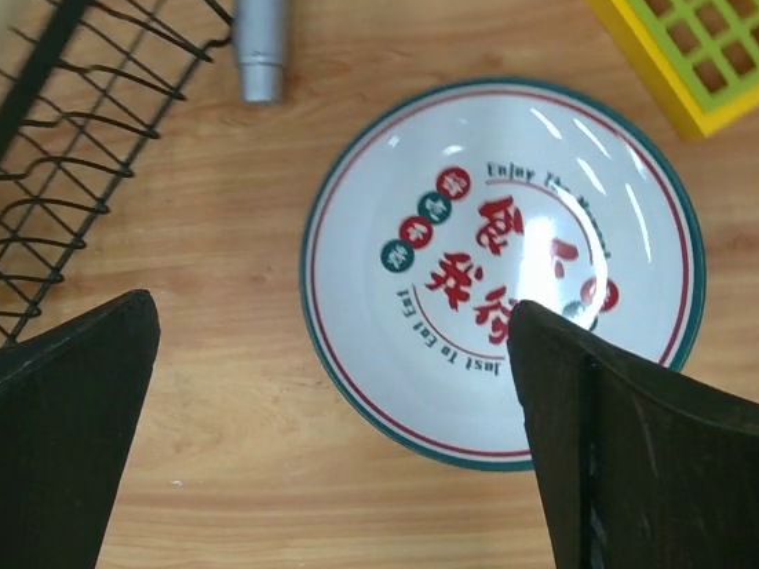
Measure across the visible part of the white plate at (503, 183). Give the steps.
Actual size ≈ 19.8 cm
Opposite edges: (330, 375), (661, 154)
Size in pixels = √((661 - 330)² + (375 - 154)²) = 398 px
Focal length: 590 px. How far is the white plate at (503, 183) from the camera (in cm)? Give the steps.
Distance from the camera = focal length × actual size / size in pixels = 590 × 19.8 / 398 = 29.4 cm
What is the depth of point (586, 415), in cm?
9.6
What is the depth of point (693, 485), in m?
0.066
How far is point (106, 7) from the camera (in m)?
0.353
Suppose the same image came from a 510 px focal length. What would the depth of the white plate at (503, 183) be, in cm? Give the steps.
Distance from the camera = focal length × actual size / size in pixels = 510 × 19.8 / 398 = 25.4 cm
